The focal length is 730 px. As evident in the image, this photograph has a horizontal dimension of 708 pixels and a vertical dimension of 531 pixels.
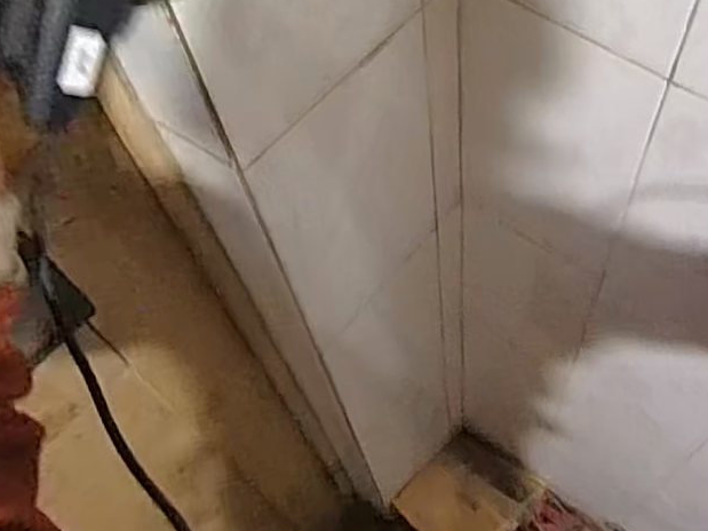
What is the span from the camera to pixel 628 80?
553mm

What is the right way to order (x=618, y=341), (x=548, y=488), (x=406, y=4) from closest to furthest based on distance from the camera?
(x=406, y=4) → (x=618, y=341) → (x=548, y=488)

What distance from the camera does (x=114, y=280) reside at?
63.6 cm

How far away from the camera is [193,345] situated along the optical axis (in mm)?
764

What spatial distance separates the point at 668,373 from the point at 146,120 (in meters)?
0.636

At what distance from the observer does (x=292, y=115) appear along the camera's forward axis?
0.532m

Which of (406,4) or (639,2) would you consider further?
(406,4)

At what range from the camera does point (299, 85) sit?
52.2 cm

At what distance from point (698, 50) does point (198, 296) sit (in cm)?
48.3

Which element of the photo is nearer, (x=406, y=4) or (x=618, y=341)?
(x=406, y=4)

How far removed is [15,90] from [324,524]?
1272mm

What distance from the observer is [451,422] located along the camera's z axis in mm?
1493

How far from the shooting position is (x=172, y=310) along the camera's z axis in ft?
2.312

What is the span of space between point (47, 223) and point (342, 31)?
240 millimetres

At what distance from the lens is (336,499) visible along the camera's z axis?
1.468 meters

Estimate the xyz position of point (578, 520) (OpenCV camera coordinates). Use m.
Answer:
(0.466, 0.531, 1.432)

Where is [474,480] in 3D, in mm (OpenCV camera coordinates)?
(251, 445, 1467)

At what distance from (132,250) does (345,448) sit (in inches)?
30.36

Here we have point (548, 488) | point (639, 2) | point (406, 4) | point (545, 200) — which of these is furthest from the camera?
point (548, 488)

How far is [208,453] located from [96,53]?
27.49 inches

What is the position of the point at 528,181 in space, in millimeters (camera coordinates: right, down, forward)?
(185, -88, 752)

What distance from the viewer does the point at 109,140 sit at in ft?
1.808

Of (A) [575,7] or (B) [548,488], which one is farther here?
(B) [548,488]
